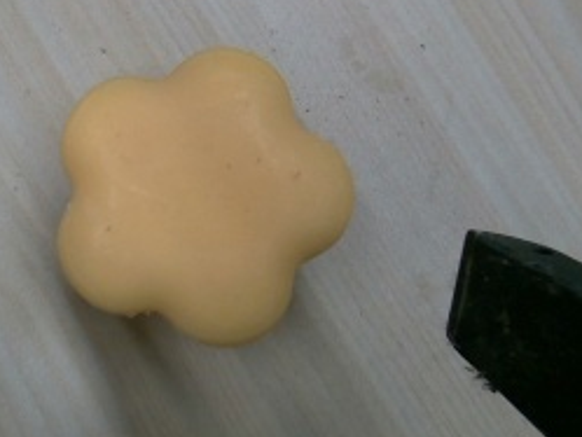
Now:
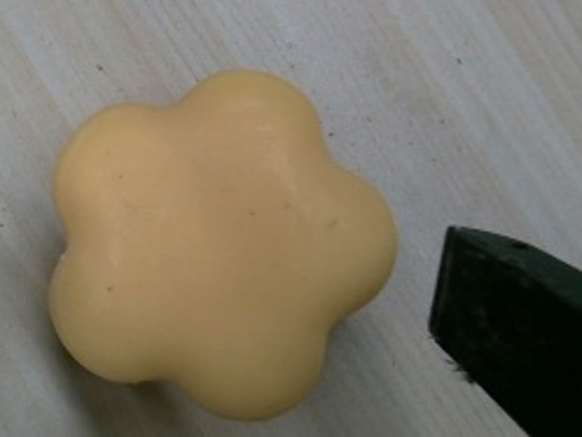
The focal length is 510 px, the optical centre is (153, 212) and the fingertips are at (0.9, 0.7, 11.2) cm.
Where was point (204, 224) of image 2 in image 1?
[188, 175]
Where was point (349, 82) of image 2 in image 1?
[324, 64]
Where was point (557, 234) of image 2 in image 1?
[508, 201]
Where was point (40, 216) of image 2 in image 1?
[49, 180]
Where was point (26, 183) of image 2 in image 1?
[37, 151]
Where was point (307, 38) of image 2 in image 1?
[287, 25]
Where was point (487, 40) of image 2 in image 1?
[448, 28]
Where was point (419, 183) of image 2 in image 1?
[386, 154]
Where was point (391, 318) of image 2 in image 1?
[359, 274]
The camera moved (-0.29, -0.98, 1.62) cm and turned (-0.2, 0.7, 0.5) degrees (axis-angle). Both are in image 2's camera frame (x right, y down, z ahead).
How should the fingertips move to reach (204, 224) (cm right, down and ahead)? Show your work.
In image 1: (188, 175)
Lens distortion: small
With the camera's turn undone = (188, 175) rotated by (0.2, -0.7, -0.5) degrees = (181, 173)
Disparity in y = 173 - 224 = -51 px
Pixels from centre = 173 - 212 = -39 px
Depth = (focal length * move down - pixels from centre * move ahead) / disparity = (510 * (-0.98) - (-39) * 1.62) / (-51) = (-499.8 - (-63.18)) / (-51) = -436.62 / (-51) = 8.6 cm
Right of the camera = (x - centre x) * depth / focal length = (204 - 153) * 8.6 / 510 = 0.9 cm
Down from the camera = (y - centre y) * depth / focal length = (224 - 212) * 8.6 / 510 = 0.2 cm
Offset = (right, down, depth) - fingertips = (0.9, 0.2, 8.6) - (0.9, 0.7, 11.2) = (0.0, -0.5, -2.6) cm
Between the fingers? maybe
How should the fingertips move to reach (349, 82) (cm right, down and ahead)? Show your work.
In image 1: (324, 64)
Lens distortion: small
With the camera's turn undone = (324, 64) rotated by (0.2, -0.7, -0.5) degrees = (316, 61)
Disparity in x = 316 - 349 = -33 px
Pixels from centre = 316 - 153 = 163 px
Depth = (focal length * move right - pixels from centre * move ahead) / disparity = (510 * (-0.29) - 163 * 1.62) / (-33) = (-147.9 - 264.06) / (-33) = -411.96 / (-33) = 12.5 cm
Right of the camera = (x - centre x) * depth / focal length = (349 - 153) * 12.5 / 510 = 4.8 cm
Down from the camera = (y - centre y) * depth / focal length = (82 - 212) * 12.5 / 510 = -3.2 cm
Offset = (right, down, depth) - fingertips = (4.8, -3.2, 12.5) - (0.9, 0.7, 11.2) = (3.9, -3.9, 1.3) cm
Between the fingers? no
